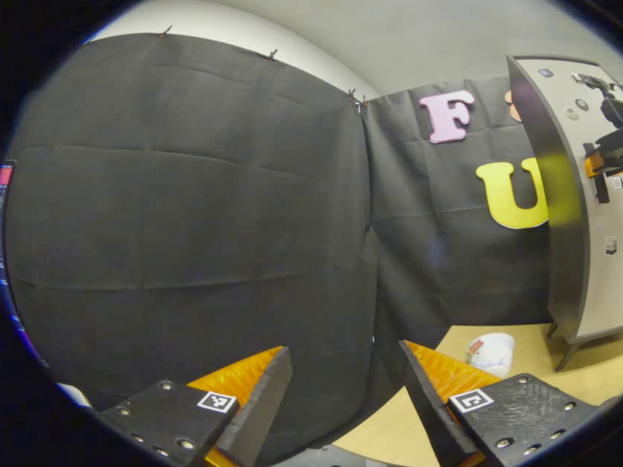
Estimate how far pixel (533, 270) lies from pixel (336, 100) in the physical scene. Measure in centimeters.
149.3
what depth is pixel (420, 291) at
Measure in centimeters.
107.5
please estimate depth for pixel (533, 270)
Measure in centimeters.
66.4
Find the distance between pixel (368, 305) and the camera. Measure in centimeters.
108.9
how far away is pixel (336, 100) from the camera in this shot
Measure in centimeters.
123.8
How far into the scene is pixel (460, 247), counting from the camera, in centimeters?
93.1
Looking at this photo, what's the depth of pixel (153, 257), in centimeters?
53.6
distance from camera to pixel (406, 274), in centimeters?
111.7
